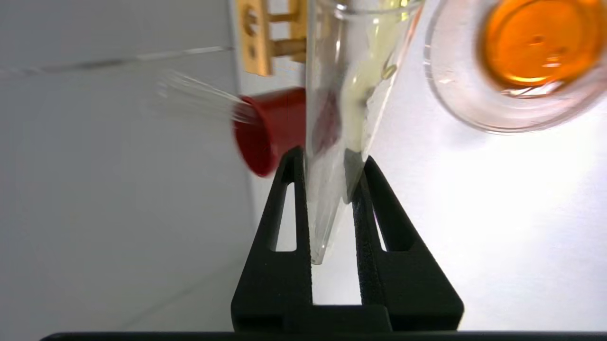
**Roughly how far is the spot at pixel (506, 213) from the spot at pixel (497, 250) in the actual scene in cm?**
3.4 centimetres

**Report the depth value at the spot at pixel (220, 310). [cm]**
65.0 centimetres

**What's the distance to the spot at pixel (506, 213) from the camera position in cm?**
22.0 centimetres

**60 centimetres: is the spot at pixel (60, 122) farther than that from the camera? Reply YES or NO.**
NO

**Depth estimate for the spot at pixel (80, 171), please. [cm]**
38.9 centimetres

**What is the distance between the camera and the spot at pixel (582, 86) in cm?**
16.5 centimetres

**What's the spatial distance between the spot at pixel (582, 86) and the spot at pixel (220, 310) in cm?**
68.0 centimetres

